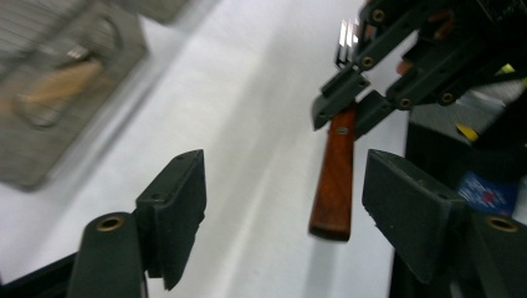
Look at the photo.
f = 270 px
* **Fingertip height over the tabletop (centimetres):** 9.0
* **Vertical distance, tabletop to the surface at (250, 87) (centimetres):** 0.0
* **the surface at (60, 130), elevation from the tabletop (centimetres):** 2.2
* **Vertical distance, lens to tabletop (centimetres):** 19.2
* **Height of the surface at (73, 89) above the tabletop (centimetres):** 3.8
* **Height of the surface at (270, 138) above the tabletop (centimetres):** 0.0
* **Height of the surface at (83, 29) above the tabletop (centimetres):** 6.5
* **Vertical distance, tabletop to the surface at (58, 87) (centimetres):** 4.7
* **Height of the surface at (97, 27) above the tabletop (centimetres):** 5.9
